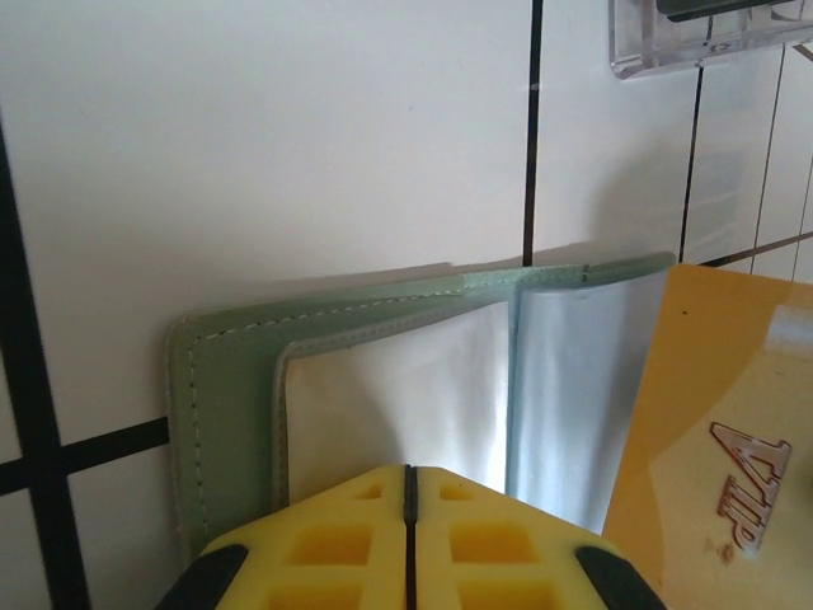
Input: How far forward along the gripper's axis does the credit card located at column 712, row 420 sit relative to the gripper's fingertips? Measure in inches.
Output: The credit card located at column 712, row 420 is 1.1 in ahead.
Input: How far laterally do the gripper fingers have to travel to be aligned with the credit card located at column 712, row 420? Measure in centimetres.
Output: Roughly 7.4 cm to the right.
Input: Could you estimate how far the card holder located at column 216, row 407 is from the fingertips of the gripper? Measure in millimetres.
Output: 40 mm away.
